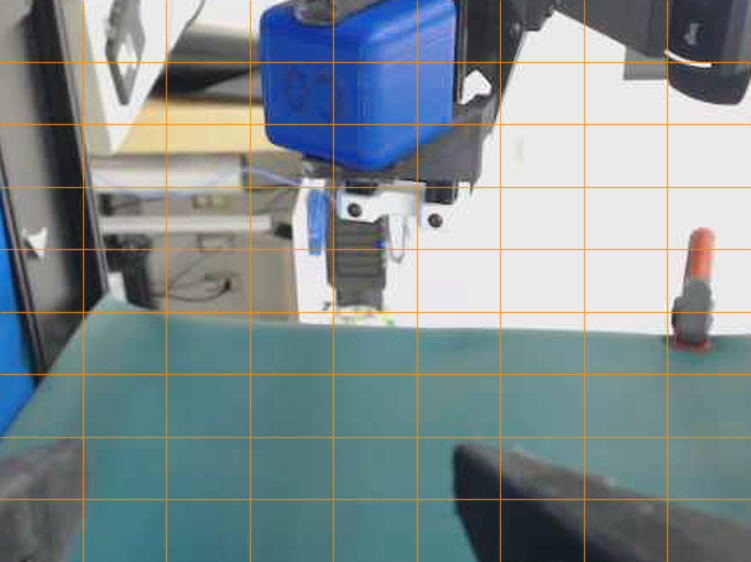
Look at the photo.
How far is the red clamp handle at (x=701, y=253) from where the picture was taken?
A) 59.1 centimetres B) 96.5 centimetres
B
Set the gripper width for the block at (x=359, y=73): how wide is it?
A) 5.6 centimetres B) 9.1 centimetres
A
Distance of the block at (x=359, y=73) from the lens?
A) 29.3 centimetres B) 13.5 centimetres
A
